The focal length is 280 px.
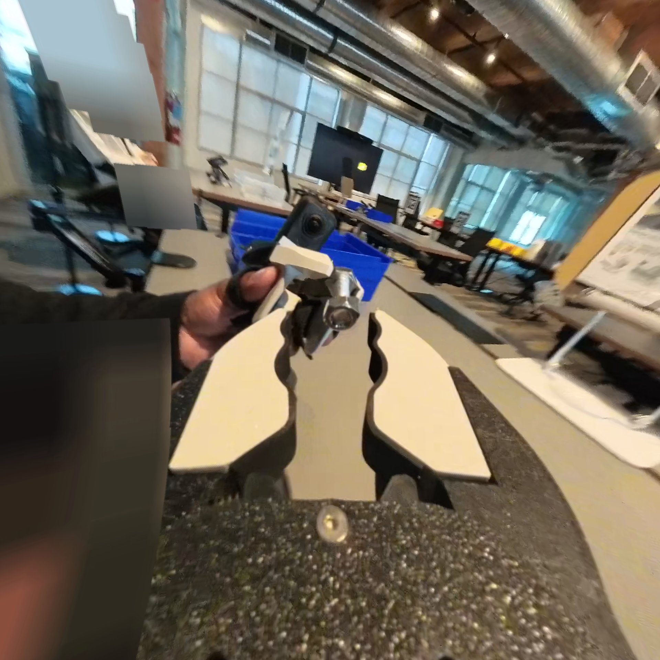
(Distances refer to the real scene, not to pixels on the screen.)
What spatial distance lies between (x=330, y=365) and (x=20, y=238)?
290.6cm

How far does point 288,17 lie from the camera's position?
3.830 meters

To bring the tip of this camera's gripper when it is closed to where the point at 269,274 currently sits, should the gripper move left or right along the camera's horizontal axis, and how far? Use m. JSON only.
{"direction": "left", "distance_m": 0.039}

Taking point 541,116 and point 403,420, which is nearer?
point 403,420

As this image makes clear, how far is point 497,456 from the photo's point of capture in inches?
2.50

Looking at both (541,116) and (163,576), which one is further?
(541,116)

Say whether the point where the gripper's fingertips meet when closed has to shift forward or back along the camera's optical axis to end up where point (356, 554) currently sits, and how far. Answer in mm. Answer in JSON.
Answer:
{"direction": "back", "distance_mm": 98}

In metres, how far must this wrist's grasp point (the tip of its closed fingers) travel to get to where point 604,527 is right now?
0.346

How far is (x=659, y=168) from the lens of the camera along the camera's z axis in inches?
162.82

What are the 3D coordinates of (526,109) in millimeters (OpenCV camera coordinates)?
(3438, -3853, 4846)

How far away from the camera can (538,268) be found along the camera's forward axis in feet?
12.010

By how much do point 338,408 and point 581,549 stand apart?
0.858 ft

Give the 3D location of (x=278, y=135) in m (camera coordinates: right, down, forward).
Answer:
(-0.390, -1.463, 2.088)

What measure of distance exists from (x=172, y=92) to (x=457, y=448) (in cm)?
320.9

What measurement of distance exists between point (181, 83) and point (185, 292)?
673.0 cm

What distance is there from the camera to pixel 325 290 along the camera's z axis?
0.207 metres

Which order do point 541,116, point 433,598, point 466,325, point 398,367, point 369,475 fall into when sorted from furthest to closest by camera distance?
point 541,116 → point 466,325 → point 369,475 → point 398,367 → point 433,598

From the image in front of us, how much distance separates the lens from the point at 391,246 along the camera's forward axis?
2.907 m

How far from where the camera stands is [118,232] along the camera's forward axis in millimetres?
2471

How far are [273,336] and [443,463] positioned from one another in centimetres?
6.8

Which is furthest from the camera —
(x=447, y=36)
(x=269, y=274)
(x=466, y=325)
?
(x=447, y=36)

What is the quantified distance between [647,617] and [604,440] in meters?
0.239

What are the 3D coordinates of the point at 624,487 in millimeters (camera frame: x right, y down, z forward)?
(335, 179, 315)

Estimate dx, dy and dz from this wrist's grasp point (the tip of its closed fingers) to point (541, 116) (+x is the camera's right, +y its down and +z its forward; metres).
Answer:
(3.724, -3.749, 4.738)

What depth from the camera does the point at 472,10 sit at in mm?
2966

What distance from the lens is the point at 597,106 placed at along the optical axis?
3.309 metres

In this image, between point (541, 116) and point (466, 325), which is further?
point (541, 116)
